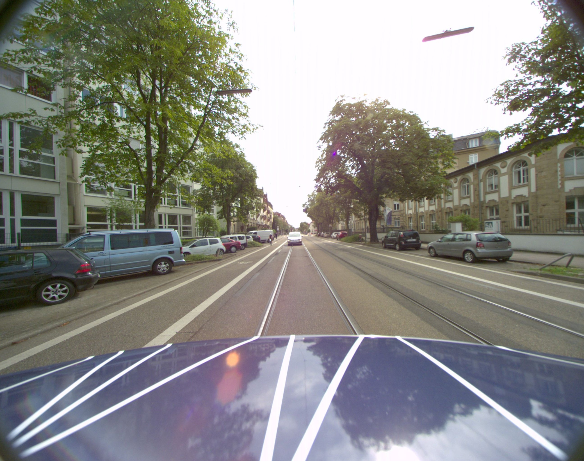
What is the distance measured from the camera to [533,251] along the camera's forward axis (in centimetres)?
1107

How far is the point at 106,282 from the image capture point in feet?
27.7

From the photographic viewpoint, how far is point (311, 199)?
2777 inches

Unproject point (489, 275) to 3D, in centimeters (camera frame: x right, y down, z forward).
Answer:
(702, 151, 733)

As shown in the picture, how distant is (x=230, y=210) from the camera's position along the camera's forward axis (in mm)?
24890

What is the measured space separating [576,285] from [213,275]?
1174 centimetres

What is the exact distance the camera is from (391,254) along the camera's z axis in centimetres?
1440

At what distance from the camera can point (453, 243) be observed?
10426 millimetres

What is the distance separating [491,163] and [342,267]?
21.2 m

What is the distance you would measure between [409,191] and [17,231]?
29.6m

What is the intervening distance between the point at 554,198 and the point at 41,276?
27673 mm

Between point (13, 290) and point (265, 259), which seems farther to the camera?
point (265, 259)

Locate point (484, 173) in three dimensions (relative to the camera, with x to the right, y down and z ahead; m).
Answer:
(19.02, -5.91, 20.39)

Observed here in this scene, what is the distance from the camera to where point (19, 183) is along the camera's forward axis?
10.9 metres

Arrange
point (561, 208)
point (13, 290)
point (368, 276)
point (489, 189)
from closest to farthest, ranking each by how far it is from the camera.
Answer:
1. point (13, 290)
2. point (368, 276)
3. point (561, 208)
4. point (489, 189)

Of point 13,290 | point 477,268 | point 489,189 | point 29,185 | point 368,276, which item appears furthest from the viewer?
point 489,189

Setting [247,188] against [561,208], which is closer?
[561,208]

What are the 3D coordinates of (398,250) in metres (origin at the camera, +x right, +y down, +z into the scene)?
(8.13, 1.39, 15.89)

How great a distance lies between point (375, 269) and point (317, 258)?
446 centimetres

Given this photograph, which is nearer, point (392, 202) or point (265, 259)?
point (265, 259)

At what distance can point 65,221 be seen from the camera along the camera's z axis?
12.4m

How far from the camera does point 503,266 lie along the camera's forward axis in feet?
29.2

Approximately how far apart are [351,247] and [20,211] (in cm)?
2263
